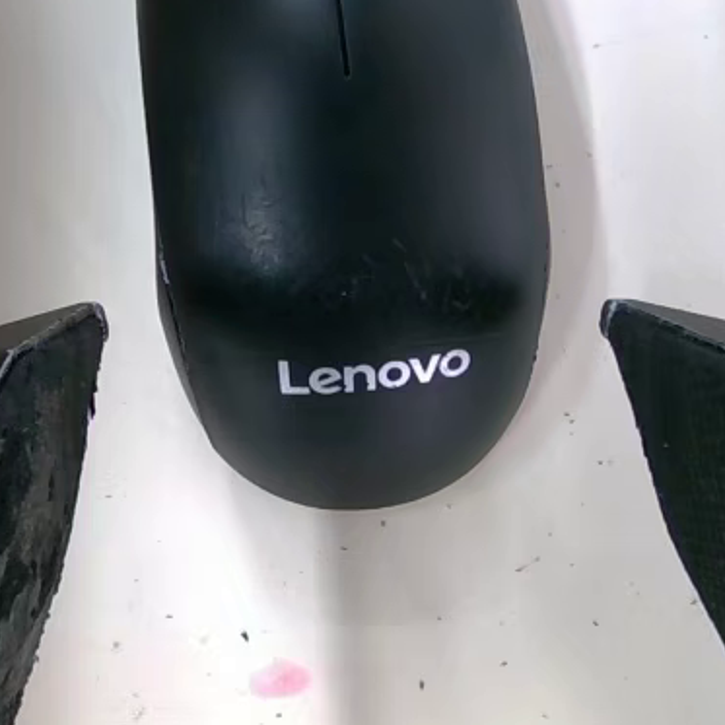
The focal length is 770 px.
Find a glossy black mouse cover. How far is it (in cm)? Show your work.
Position in the image: (345, 146)
Edges: (152, 172), (539, 143)
Apparent span = √((539 - 152)² + (172 - 143)²) = 388 px
Actual span ≈ 5.7 cm
Depth = focal length · actual span / apparent span = 770 · 5.7 / 388 = 11.3 cm
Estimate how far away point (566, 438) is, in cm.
12.2
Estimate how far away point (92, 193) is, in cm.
12.6
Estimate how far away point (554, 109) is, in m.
0.13
